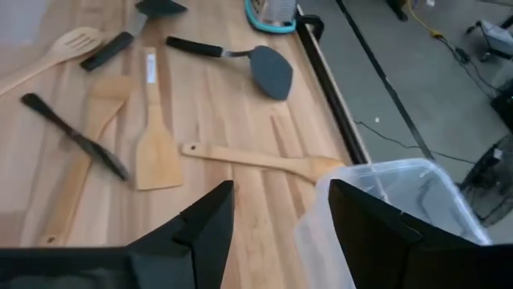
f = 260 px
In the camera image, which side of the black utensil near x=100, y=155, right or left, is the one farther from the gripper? left
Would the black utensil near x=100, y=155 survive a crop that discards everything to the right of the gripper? yes
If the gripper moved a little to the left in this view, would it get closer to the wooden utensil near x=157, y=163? yes
